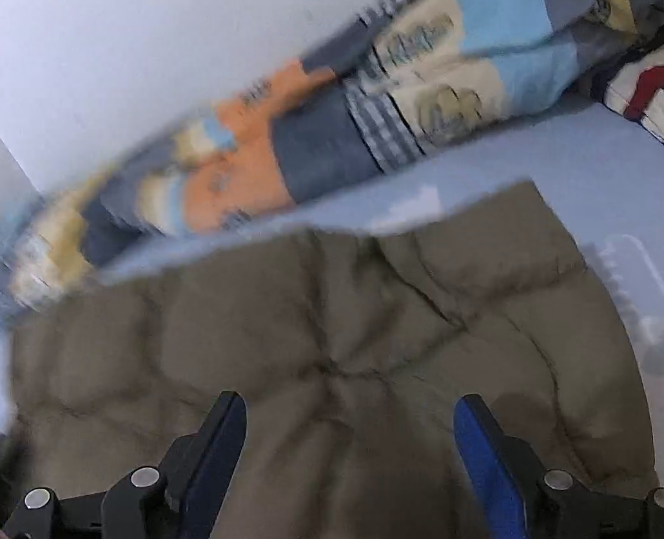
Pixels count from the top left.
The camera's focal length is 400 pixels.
Give me the range from the camera to the spot at (487, 454). (in cm) roughly 8.1 centimetres
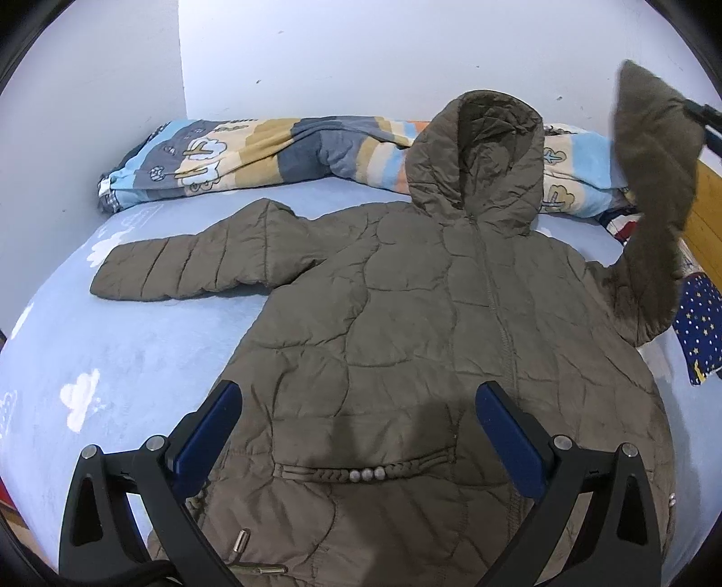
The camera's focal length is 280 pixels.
Give me the range from the camera to the spot at (129, 331). (in cm) roughly 28.0 centimetres
